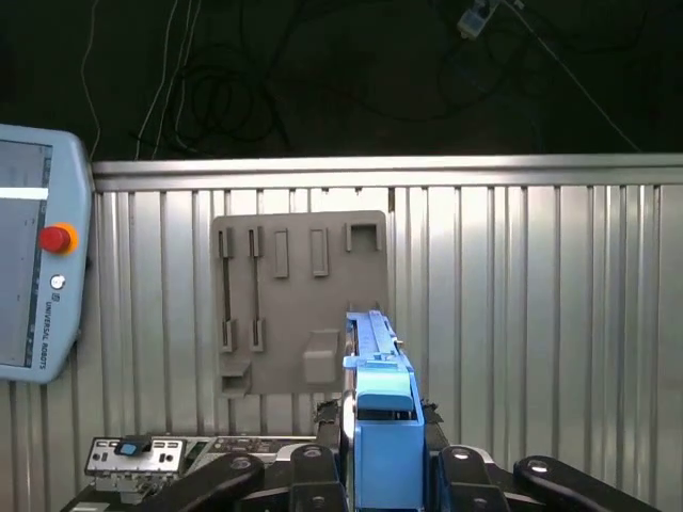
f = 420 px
would the grey slotted fixture plate be more than 10 centimetres across Answer: yes
Who's closer to the camera, the teach pendant or the disk? Answer: the disk
Tell me the distance from the viewpoint to the ribbed metal bench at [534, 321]. Answer: about 50.7 centimetres
Tell me the distance from the viewpoint to the grey slotted fixture plate. Answer: about 50.5 centimetres
How long would a straight line from the disk at [379, 373] to the grey slotted fixture plate at [289, 309] be? Answer: about 37.4 centimetres
